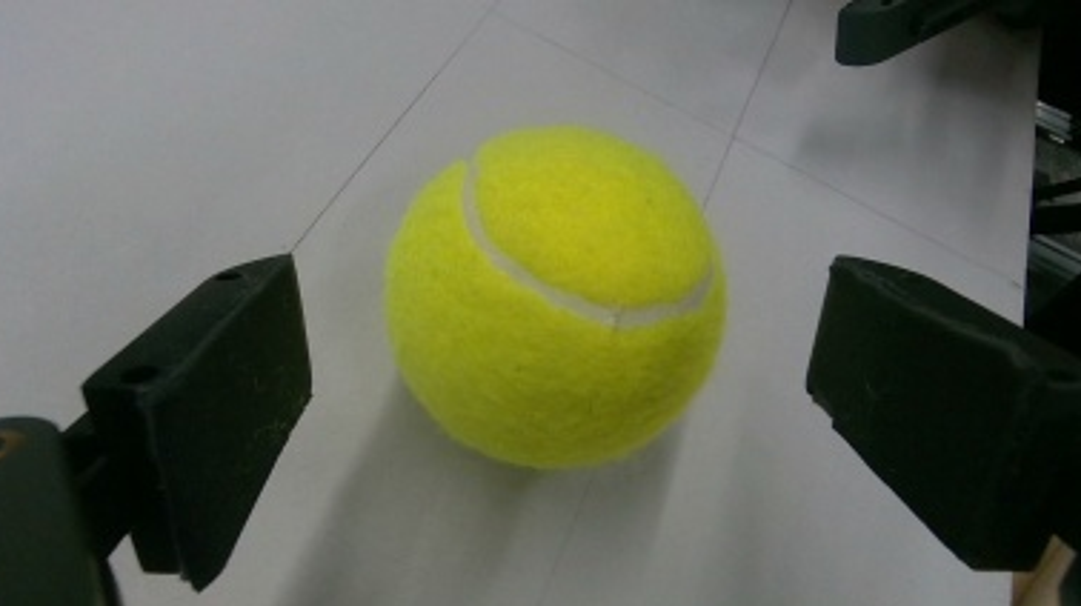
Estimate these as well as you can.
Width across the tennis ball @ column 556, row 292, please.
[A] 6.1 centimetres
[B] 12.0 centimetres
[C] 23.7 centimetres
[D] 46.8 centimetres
[A]
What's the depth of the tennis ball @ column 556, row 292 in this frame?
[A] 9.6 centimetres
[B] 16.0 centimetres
[A]
